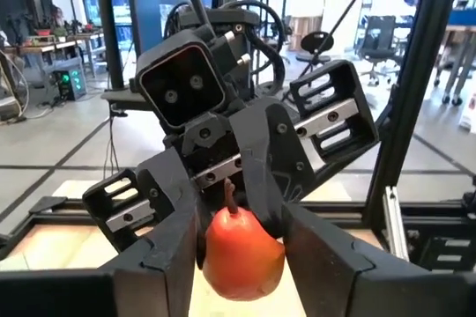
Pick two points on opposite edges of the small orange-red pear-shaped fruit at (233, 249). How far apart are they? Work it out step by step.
True size ≈ 3.2 cm
Edges: (211, 222), (270, 293)
Size in the image = √((270 - 211)² + (293 - 222)²) = 92 px
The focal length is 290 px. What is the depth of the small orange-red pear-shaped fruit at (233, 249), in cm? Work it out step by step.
Depth = focal length · true size / size in the image = 290 · 3.2 / 92 = 10.1 cm
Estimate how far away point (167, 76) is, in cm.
16.8
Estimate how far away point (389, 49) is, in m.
4.441
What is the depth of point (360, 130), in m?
0.174
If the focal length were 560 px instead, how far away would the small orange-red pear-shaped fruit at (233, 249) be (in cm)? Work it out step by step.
Depth = focal length · true size / size in the image = 560 · 3.2 / 92 = 19.5 cm
